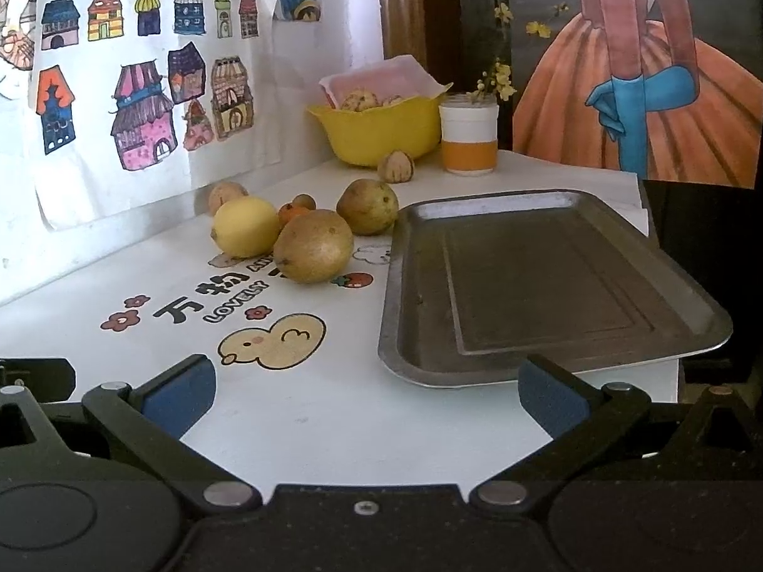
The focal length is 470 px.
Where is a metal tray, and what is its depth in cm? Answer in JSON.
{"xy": [494, 279], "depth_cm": 33.0}
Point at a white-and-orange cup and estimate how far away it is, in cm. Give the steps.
Position in the image: (467, 121)
Edges: (442, 134), (497, 134)
Size in the image = 497 - 442 = 55 px
True size: about 7.6 cm
Distance from the camera = focal length * true size / size in the image = 470 * 7.6 / 55 = 64.9 cm
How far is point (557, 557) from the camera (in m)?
0.04
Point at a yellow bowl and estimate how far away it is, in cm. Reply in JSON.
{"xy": [362, 137], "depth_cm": 63.0}
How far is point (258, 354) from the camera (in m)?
0.27
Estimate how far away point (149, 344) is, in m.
0.28
